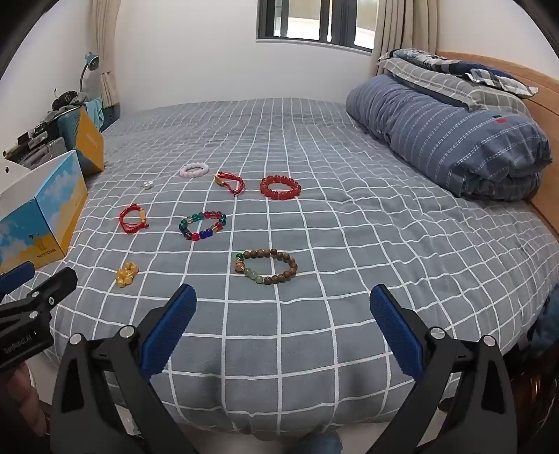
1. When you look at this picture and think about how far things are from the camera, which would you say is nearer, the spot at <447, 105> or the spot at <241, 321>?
spot at <241, 321>
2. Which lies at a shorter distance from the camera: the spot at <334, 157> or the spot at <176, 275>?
spot at <176, 275>
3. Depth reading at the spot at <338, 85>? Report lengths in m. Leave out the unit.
1.050
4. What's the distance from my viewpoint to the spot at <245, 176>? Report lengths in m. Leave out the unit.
0.403
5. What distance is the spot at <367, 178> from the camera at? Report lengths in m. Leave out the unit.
0.414
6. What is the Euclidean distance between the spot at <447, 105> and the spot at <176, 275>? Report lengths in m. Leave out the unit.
0.700
